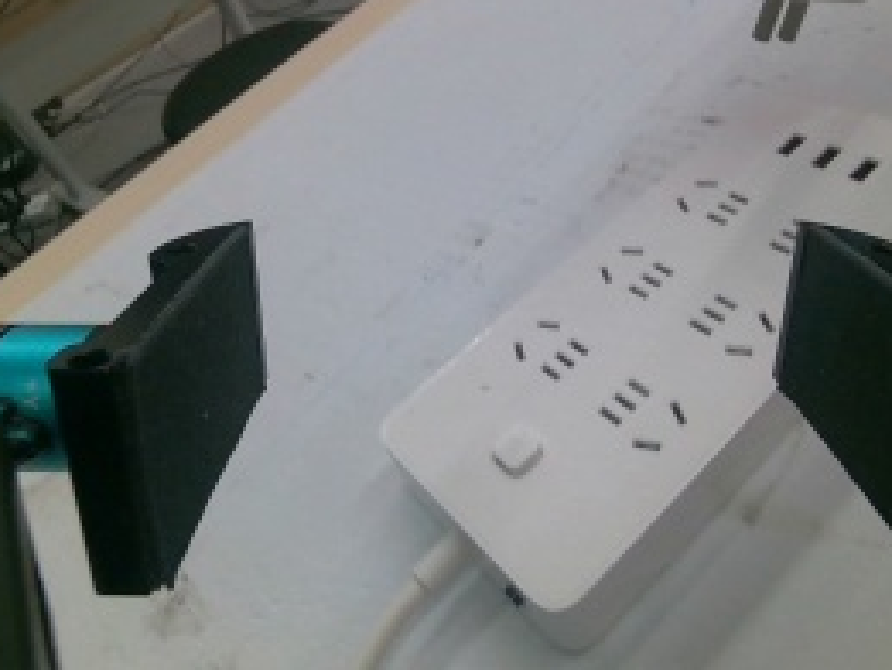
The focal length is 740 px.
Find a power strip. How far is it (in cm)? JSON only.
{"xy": [589, 432], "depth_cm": 21.8}
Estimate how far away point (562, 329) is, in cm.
24.8
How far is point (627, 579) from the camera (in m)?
0.199
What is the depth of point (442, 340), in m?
0.299
